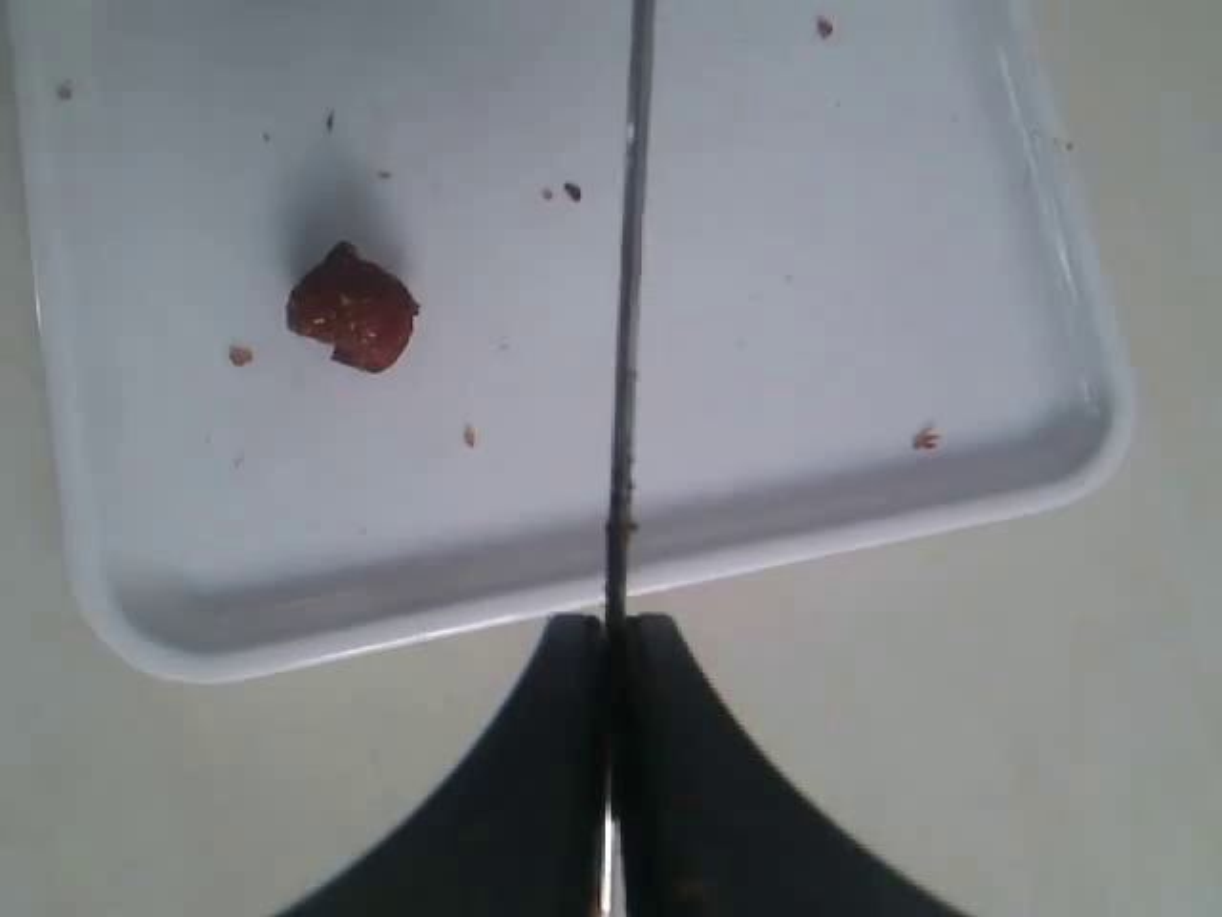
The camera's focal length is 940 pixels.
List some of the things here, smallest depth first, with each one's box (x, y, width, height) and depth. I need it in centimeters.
dark red chunk: [286, 243, 134, 130], 20.4 cm
small reddish-brown crumb: [913, 424, 28, 27], 24.5 cm
white tray: [10, 0, 1120, 680], 24.9 cm

